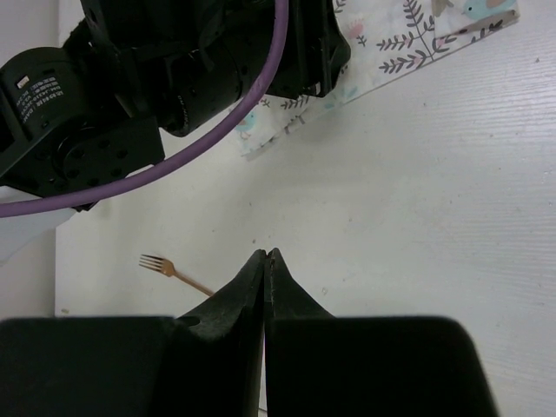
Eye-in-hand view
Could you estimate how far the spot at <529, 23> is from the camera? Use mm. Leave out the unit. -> 272
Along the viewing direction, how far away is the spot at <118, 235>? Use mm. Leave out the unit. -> 593
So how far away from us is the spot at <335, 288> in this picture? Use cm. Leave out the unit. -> 36.7
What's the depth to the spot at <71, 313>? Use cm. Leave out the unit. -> 68.6
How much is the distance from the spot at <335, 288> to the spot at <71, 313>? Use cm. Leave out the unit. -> 59.0
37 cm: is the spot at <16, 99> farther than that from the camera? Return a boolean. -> False
